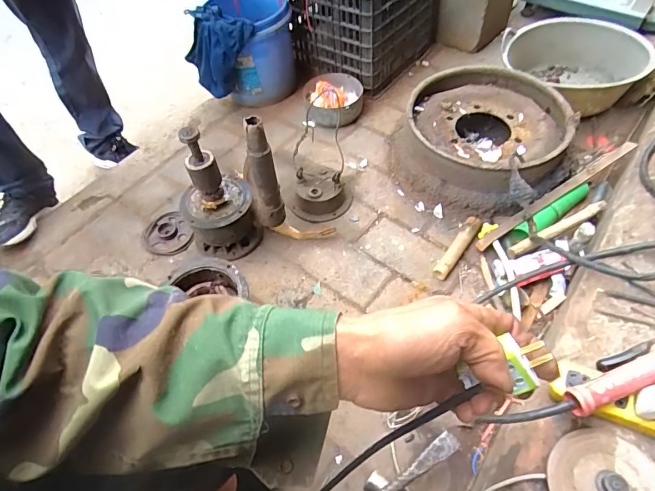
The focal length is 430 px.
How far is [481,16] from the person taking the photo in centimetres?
137.1

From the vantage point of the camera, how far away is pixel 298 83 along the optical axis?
1.606 m

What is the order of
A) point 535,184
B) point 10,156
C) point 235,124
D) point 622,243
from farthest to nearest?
point 235,124 → point 10,156 → point 535,184 → point 622,243

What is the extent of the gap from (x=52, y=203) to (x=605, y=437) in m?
1.429

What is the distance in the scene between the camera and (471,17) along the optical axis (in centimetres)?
138.0

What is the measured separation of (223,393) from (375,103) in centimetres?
124.5

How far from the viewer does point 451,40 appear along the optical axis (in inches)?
57.75

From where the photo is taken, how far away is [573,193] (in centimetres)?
102.1

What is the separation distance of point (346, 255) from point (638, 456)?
65.5cm

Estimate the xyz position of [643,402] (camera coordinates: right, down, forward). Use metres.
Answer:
(0.435, 0.216, 0.595)

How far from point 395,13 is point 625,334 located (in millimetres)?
1013

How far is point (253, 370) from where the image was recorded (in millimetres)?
267

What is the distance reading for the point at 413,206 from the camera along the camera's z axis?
3.663 ft

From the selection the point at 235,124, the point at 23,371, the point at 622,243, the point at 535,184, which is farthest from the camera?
the point at 235,124

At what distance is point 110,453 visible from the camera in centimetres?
29.5

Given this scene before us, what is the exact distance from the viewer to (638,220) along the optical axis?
84.3 cm

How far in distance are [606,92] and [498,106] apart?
0.996 feet

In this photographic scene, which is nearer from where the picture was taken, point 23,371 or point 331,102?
point 23,371

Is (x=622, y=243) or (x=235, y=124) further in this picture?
(x=235, y=124)

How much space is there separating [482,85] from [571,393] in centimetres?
87.9

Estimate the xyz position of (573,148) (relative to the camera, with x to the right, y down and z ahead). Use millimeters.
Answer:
(687, -271, 1204)

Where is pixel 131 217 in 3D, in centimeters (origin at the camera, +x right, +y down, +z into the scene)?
(-54.2, -7.8, 119.6)

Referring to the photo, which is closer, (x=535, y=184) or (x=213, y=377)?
(x=213, y=377)
